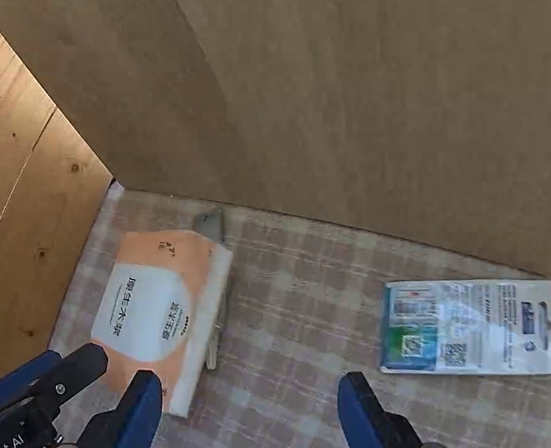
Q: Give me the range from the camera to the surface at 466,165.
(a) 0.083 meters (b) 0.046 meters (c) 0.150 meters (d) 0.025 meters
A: c
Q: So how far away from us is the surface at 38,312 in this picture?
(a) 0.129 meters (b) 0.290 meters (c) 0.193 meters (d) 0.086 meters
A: b
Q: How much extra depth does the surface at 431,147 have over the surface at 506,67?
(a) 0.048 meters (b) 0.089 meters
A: a
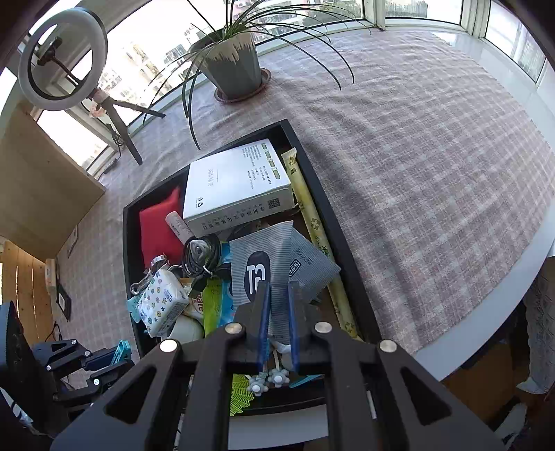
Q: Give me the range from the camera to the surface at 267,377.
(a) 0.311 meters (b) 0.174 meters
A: b
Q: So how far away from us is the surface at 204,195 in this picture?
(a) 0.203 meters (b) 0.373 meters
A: a
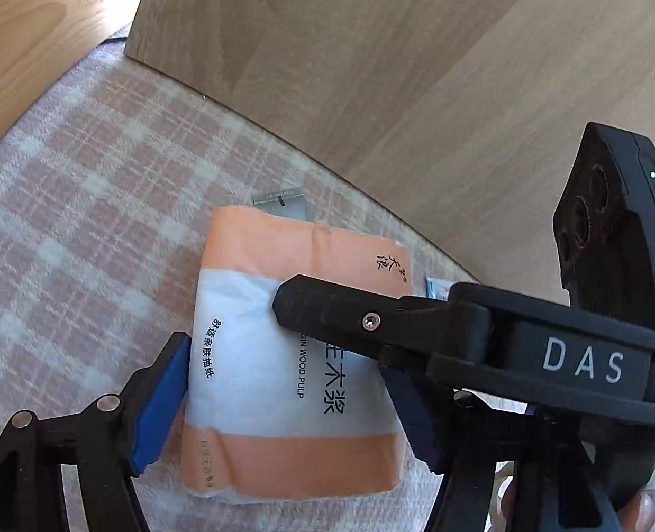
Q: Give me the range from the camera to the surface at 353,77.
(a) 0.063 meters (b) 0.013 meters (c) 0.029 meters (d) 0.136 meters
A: d
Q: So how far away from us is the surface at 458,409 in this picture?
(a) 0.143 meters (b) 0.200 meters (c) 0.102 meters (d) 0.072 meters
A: d
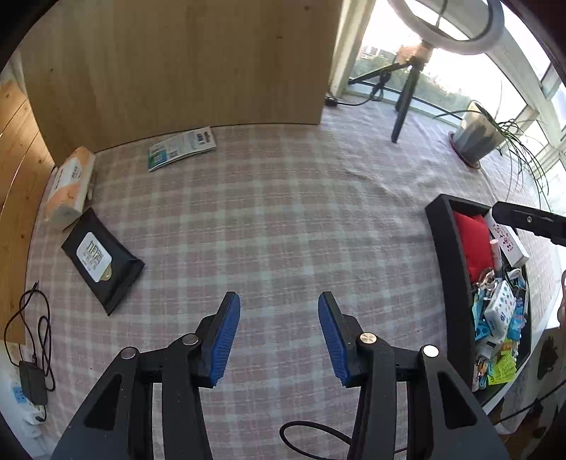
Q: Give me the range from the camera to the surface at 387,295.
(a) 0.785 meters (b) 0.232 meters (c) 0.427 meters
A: b
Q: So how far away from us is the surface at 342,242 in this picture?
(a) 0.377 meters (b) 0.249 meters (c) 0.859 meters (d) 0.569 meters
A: b
